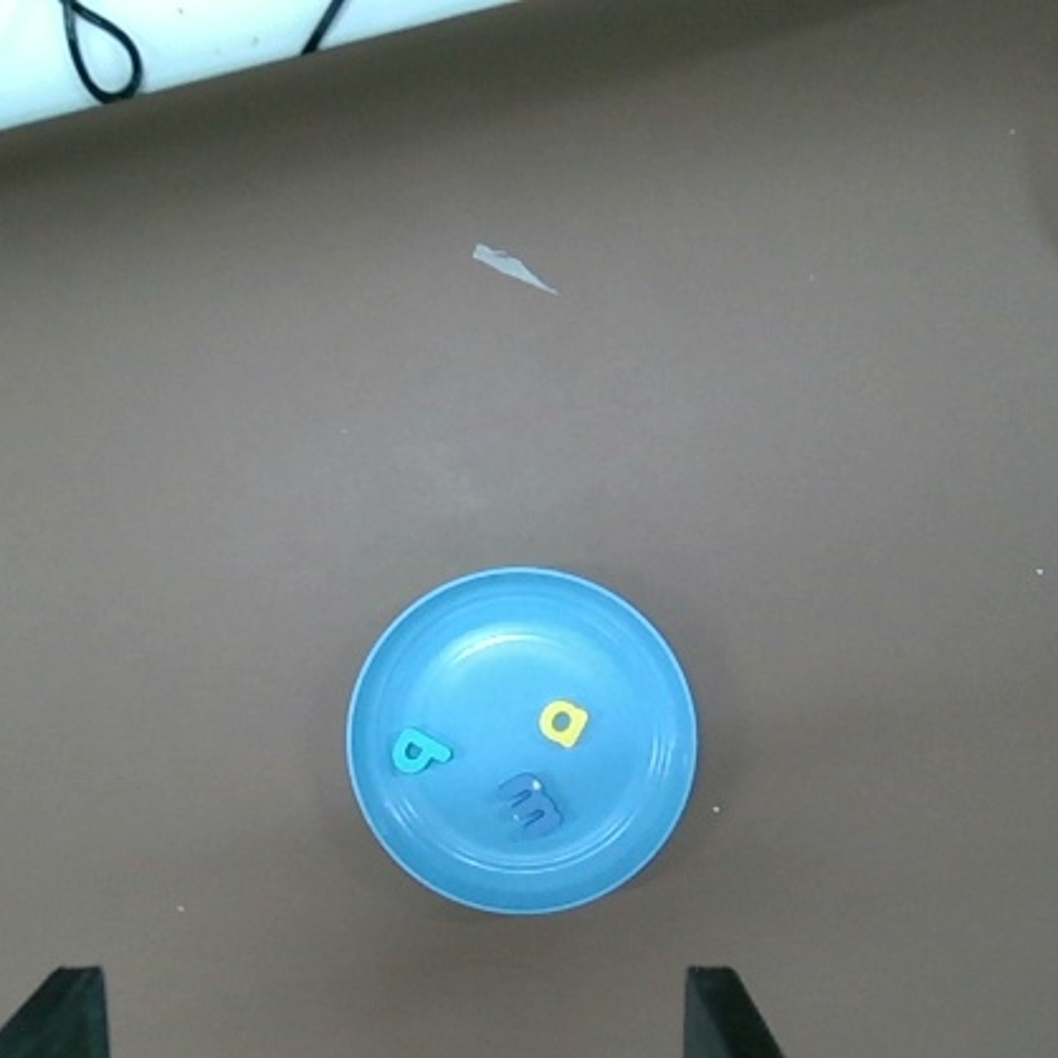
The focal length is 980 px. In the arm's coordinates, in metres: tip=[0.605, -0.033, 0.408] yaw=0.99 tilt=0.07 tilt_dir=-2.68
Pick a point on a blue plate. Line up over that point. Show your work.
Blue plate: at (522, 707)
Going straight down, the gripper lands at: (488, 687)
Gap right in the image ≈ 0.020 m
Gap up in the image ≈ -0.012 m
Image right, in the arm's axes = (cos(yaw), sin(yaw)) = (cos(0.99), sin(0.99)) = (0.549, 0.836)
Image up, in the arm's axes = (-sin(yaw), cos(yaw)) = (-0.836, 0.549)
Move = gap right * image right + gap up * image up = 0.020 * (0.549, 0.836) + (-0.012) * (-0.836, 0.549) = (0.021, 0.010) m
New position = tip + move = (0.605, -0.033) + (0.021, 0.010) = (0.626, -0.023) m
Distance to move = sqrt(0.021^2 + 0.010^2) = 0.023 m
Lined up already (within 0.02 m)? 0.023 >= 0.02, so no
